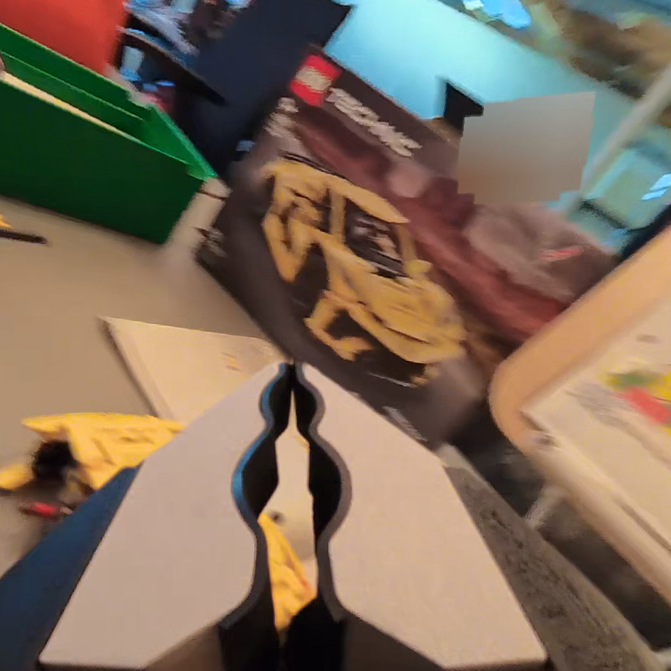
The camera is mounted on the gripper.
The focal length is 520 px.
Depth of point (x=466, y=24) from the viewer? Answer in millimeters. Approximately 4863 mm
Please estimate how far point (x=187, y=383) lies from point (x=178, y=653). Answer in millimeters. Approximately 386 mm
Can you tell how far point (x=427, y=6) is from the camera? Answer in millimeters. Approximately 5096 mm
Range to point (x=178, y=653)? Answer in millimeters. Approximately 58 mm
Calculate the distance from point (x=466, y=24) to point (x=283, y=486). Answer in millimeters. Approximately 5277 mm
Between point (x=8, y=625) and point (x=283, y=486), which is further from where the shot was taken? Point (x=283, y=486)
